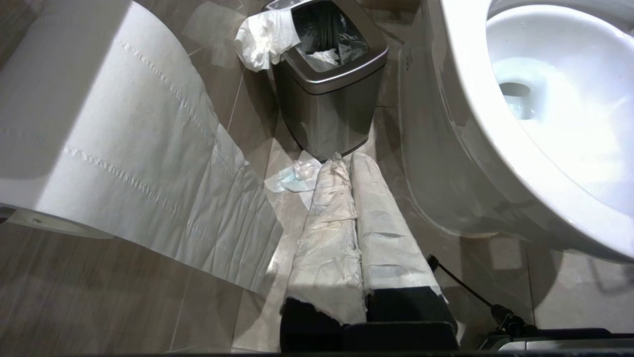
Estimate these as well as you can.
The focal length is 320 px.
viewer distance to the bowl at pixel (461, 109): 392 millimetres.
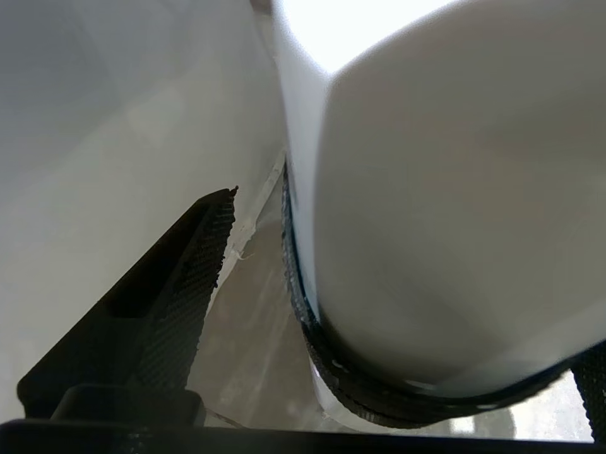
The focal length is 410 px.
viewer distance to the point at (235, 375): 208 millimetres.
